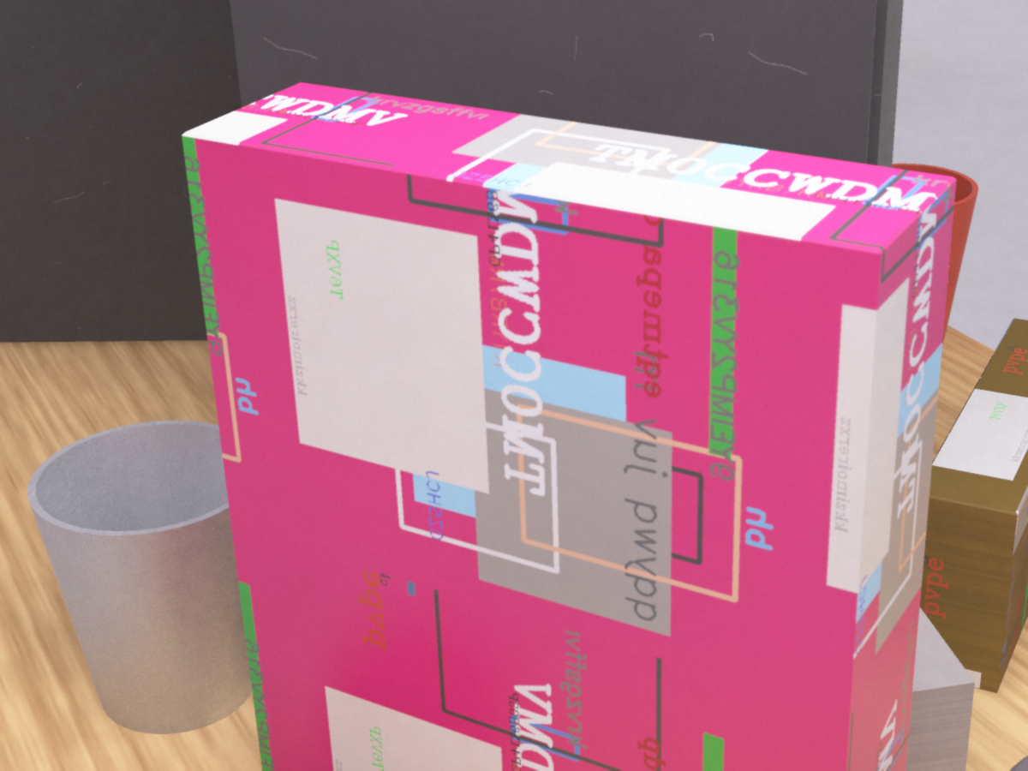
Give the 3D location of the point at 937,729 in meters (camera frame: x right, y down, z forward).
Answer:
(0.147, 0.119, 0.585)

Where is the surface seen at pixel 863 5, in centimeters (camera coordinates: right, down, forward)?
(11.1, -12.0, 53.5)

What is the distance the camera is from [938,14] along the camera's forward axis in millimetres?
4128

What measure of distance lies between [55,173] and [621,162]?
0.584 m

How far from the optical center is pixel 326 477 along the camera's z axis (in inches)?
20.07

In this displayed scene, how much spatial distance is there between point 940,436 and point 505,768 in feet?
1.368

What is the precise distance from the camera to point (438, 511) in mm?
491

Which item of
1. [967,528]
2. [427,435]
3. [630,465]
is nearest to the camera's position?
[630,465]

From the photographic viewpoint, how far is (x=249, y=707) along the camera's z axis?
680 millimetres

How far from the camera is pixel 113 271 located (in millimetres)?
978

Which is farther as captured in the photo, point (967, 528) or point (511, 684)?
point (967, 528)

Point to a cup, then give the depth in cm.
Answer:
(149, 581), 62.2 cm

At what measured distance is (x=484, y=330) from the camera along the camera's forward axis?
45.5cm

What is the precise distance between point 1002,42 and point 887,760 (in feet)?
11.979

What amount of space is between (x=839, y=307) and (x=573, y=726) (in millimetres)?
167

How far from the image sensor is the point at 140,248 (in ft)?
3.184

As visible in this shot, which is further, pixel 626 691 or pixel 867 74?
pixel 867 74

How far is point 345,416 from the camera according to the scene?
495 millimetres
